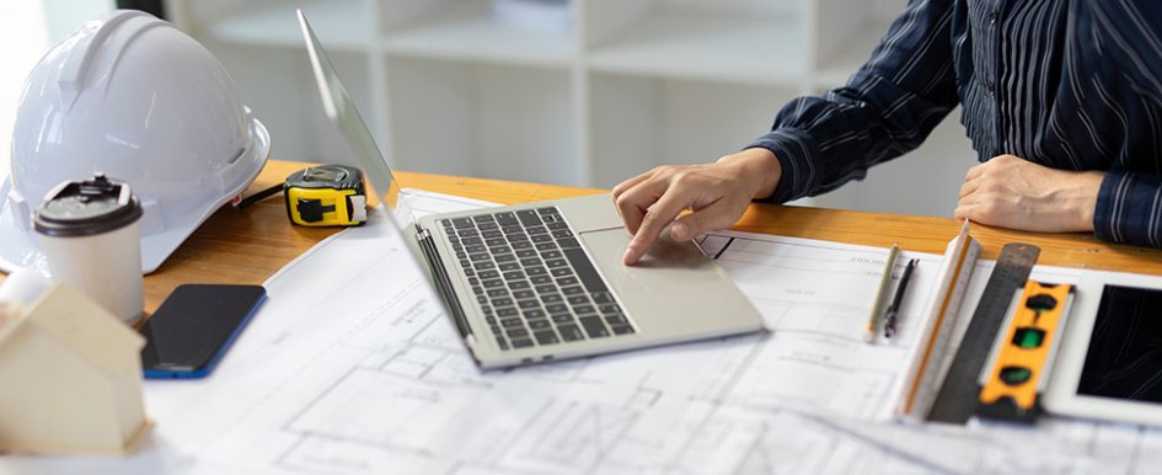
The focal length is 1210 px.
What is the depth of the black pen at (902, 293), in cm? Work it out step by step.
Opposite edges: (912, 258), (886, 338)
True size parallel to the image plane ≈ 7.2 cm
Apparent size = √((912 - 886)² + (338 - 258)²) = 84 px
Distance from the camera = focal length · true size / apparent size = 1210 · 7.2 / 84 = 103.7 cm
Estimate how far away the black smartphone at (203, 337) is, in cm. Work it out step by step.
Opposite edges: (144, 376), (265, 289)
True size parallel to the image plane ≈ 12.8 cm
Apparent size = √((265 - 144)² + (376 - 289)²) = 149 px
Distance from the camera = focal length · true size / apparent size = 1210 · 12.8 / 149 = 103.9 cm
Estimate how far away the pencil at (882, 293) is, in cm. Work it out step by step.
Opposite edges: (897, 244), (867, 342)
True size parallel to the image plane ≈ 8.7 cm
Apparent size = √((897 - 867)² + (342 - 244)²) = 102 px
Distance from the camera = focal length · true size / apparent size = 1210 · 8.7 / 102 = 103.2 cm
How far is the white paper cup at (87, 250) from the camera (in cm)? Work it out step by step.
Opposite edges: (102, 174), (102, 307)
True size parallel to the image plane ≈ 11.2 cm
Apparent size = 307 - 174 = 133 px
Distance from the camera = focal length · true size / apparent size = 1210 · 11.2 / 133 = 101.9 cm
